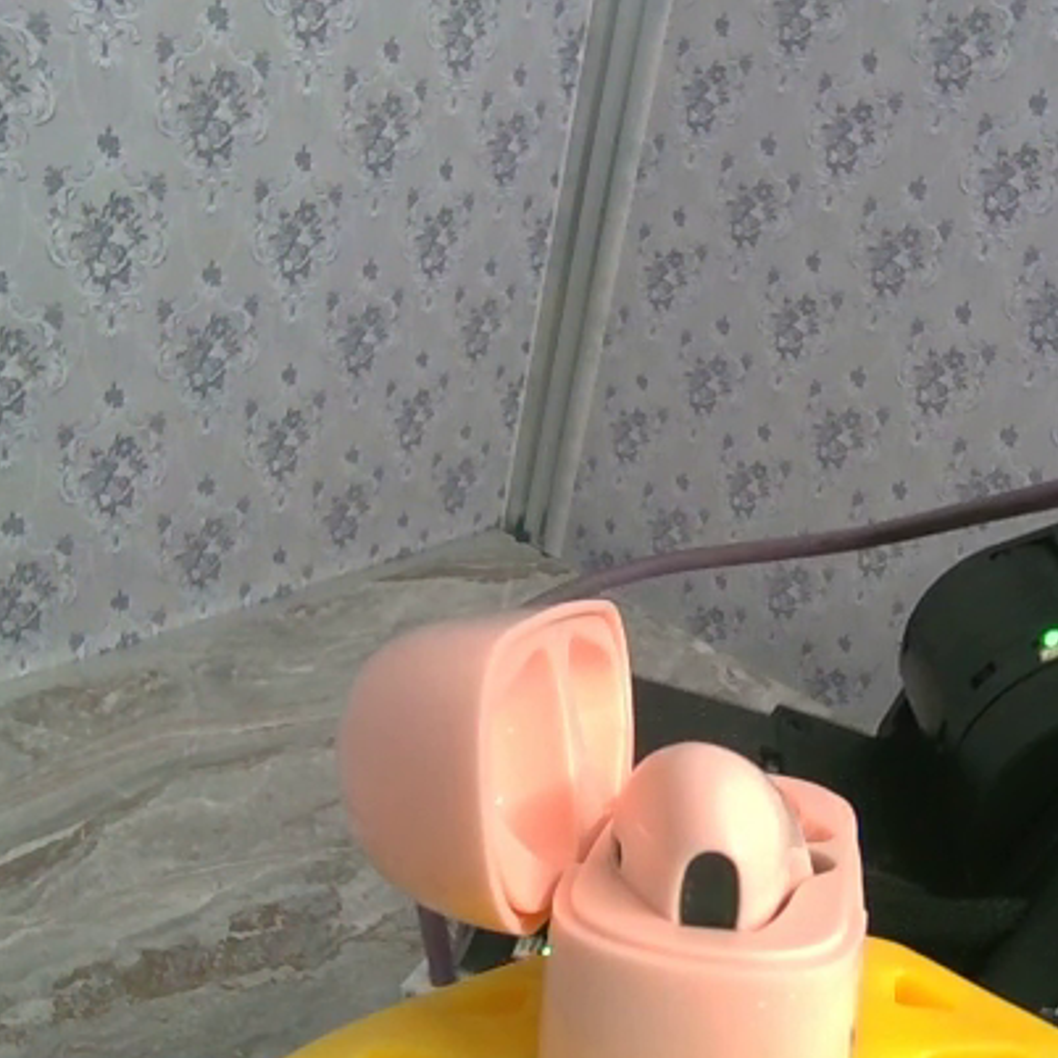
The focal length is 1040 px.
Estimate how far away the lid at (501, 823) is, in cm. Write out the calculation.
Actual size ~ 2.0 cm
Edge pixels: (469, 618), (519, 935)
Size in the image = sqrt((519 - 469)**2 + (935 - 618)**2) = 321 px
Distance from the camera = focal length * actual size / size in the image = 1040 * 2.0 / 321 = 6.5 cm
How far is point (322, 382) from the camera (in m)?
0.67
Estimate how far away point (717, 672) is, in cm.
74.3
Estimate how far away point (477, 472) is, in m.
0.85
